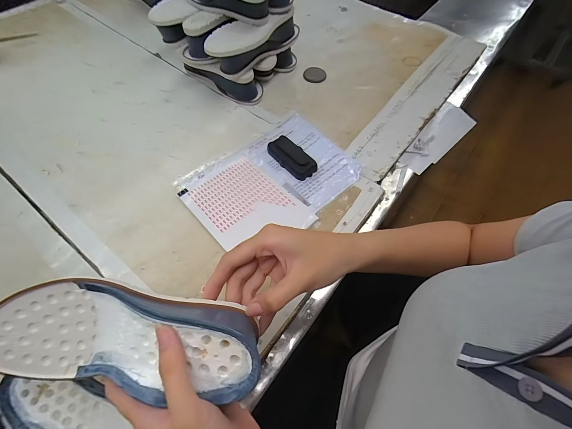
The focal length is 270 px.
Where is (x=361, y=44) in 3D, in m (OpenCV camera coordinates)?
(0.214, -0.483, 0.769)

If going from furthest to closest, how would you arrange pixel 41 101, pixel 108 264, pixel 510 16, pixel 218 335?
pixel 510 16 → pixel 41 101 → pixel 108 264 → pixel 218 335

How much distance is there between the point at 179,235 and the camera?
1.495 feet

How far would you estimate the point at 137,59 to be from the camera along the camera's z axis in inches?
28.25

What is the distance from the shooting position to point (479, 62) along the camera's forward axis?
2.476 feet

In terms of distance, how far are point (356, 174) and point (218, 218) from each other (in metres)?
0.269

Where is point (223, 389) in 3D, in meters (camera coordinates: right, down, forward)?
(-0.047, 0.132, 0.204)

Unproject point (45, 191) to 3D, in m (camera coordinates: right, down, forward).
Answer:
(-0.439, -0.041, 0.494)

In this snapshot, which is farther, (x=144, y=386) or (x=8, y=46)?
(x=8, y=46)

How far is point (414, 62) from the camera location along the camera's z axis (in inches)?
27.82

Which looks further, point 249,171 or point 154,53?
point 154,53

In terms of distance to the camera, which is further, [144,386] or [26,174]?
[26,174]

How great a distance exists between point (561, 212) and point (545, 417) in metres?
0.215

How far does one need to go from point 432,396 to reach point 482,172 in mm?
2194

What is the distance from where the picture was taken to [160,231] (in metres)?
0.460

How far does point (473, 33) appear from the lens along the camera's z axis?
0.848 metres

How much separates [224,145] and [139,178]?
0.175 m

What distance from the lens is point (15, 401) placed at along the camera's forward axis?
0.298 meters

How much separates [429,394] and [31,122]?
32.64 inches

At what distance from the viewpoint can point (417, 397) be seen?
0.192 metres

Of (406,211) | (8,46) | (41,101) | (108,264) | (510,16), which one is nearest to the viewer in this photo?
(108,264)

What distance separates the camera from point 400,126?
597 mm

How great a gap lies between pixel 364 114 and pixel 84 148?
1.971 ft
